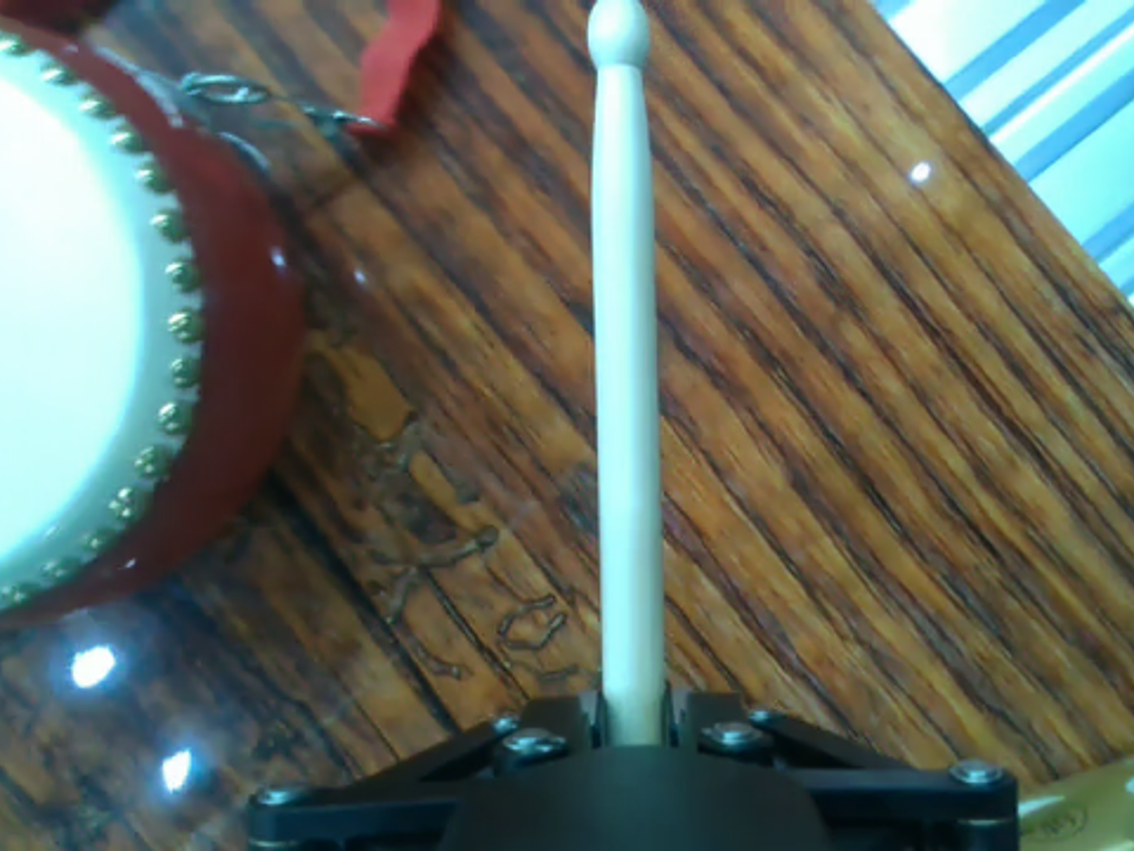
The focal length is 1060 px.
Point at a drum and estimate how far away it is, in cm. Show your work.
Location: (95, 308)
Opposite edges: (95, 53), (95, 601)
Size in the image = 601 - 53 = 548 px
True size ≈ 15.7 cm
Distance = focal length · true size / size in the image = 1060 · 15.7 / 548 = 30.4 cm
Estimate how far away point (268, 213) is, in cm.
34.7
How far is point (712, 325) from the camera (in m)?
0.40
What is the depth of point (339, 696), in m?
0.40
